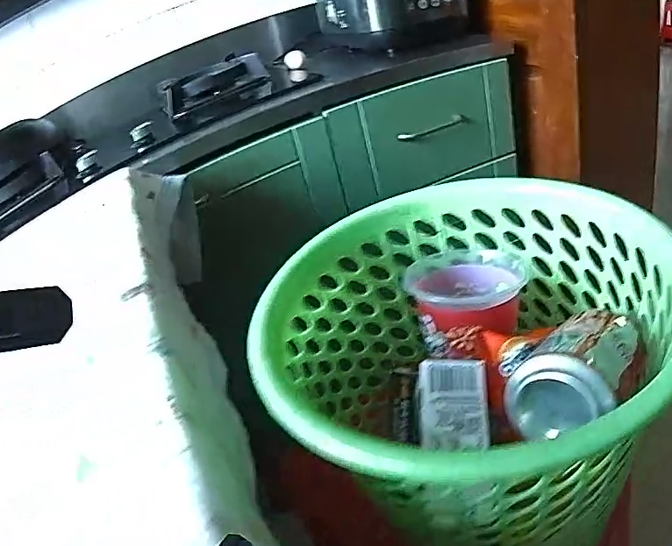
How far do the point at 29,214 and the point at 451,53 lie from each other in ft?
2.586

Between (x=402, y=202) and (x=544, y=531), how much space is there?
0.261 m

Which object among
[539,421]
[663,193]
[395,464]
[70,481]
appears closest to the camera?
[395,464]

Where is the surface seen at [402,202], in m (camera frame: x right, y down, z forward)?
(0.050, -0.055, 0.417)

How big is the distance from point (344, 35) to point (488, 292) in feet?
2.842

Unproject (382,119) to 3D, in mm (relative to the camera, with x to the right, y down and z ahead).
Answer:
(71, -274, 936)

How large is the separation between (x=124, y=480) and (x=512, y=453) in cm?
17.9

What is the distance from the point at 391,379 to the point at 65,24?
117.5 cm

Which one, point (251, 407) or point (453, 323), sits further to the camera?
point (251, 407)

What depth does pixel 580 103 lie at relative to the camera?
0.939 metres

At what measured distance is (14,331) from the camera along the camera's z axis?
146 mm

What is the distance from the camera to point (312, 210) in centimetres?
95.2

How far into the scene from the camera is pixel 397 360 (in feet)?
1.481

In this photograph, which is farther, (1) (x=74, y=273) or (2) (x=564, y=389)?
(1) (x=74, y=273)

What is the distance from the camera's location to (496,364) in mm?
350

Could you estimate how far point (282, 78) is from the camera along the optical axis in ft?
3.391

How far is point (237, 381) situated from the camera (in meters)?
1.030

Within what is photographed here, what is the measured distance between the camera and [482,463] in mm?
201

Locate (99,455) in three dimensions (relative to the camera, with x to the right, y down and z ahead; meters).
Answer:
(-0.126, 0.085, 0.250)

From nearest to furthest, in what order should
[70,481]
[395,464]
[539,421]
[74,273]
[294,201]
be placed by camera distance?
[395,464], [70,481], [539,421], [74,273], [294,201]

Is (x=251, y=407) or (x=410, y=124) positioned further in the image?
(x=251, y=407)

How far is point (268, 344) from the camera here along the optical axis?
30.9cm

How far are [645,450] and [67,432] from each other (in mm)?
1071
